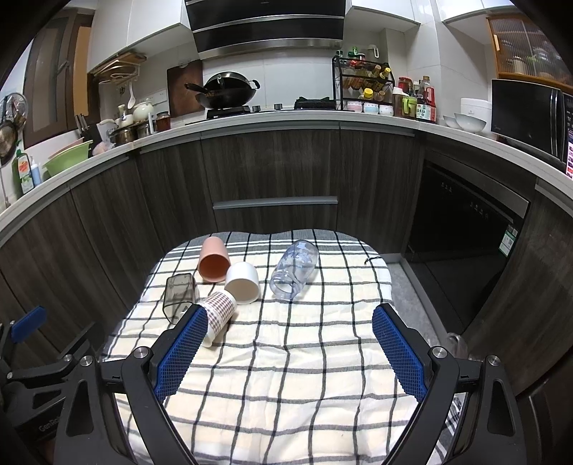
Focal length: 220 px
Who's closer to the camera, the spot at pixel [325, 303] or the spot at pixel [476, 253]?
spot at pixel [325, 303]

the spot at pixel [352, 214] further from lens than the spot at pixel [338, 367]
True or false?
true

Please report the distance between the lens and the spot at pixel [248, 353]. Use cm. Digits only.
32.8

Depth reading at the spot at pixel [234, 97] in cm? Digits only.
90.1

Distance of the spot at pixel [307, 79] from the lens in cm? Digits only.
112.0

